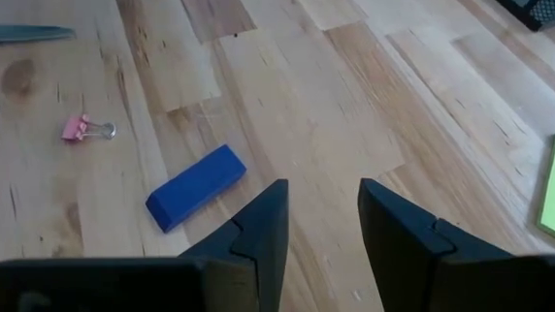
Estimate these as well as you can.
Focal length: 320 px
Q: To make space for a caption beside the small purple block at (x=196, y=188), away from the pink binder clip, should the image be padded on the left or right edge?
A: Right
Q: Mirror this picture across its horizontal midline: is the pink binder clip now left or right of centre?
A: Left
